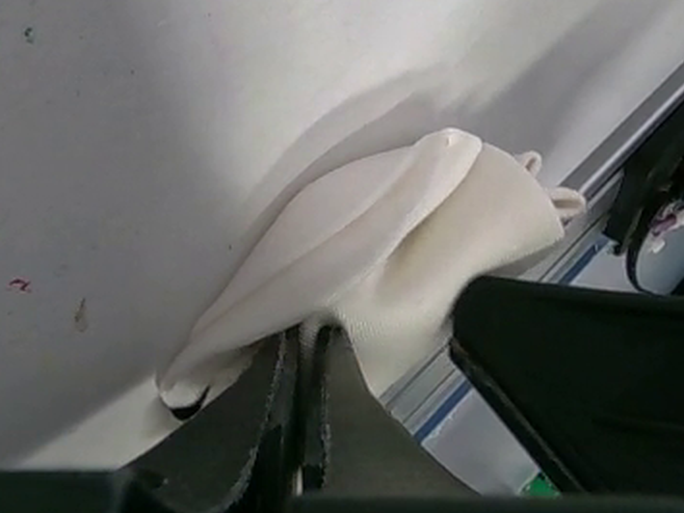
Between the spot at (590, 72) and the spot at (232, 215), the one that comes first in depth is the spot at (232, 215).
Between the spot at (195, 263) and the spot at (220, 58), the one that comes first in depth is the spot at (220, 58).
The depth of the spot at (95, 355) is 5 inches.
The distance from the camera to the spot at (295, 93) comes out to 5 inches.
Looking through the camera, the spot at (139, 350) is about 5 inches away.
